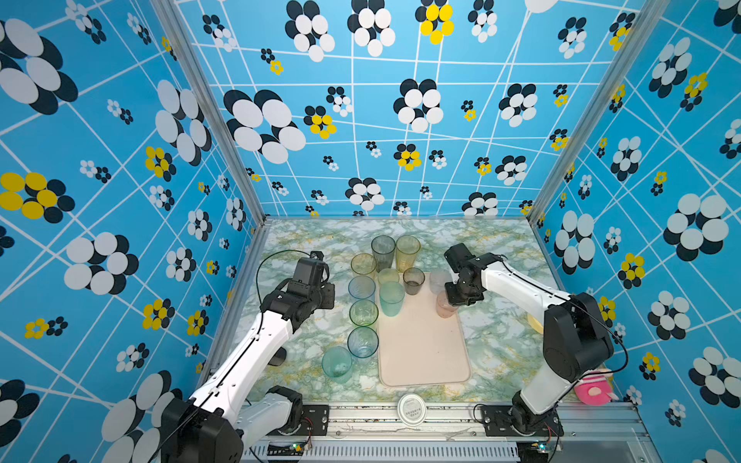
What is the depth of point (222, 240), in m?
0.994
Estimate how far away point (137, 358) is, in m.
0.651
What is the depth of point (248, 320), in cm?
93.8
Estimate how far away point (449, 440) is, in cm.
72.5
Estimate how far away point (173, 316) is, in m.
0.761
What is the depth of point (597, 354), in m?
0.475
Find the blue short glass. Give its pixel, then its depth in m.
(360, 287), 0.933 m
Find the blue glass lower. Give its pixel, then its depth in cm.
(362, 344), 85.8 cm
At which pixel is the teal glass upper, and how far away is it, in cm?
(392, 298), 87.0 cm
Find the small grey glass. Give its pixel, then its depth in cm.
(413, 277), 99.6 cm
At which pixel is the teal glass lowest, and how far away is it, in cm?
(337, 363), 84.4 cm
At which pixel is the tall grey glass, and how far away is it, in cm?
(383, 253), 95.1 cm
